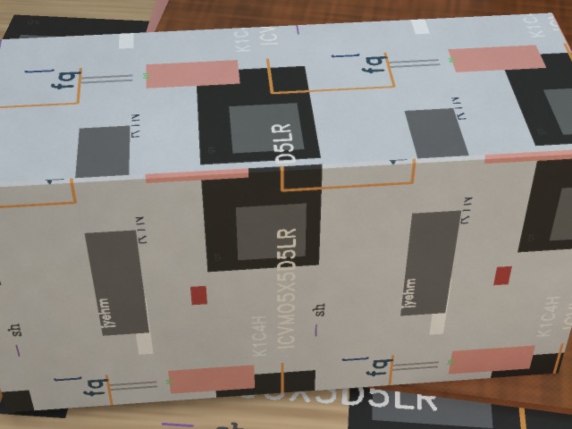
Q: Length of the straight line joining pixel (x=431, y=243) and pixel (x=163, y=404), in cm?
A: Around 10.1 cm.
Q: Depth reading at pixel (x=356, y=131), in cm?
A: The depth is 27.5 cm.
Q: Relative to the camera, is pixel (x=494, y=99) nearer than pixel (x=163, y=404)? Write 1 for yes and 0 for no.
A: 1
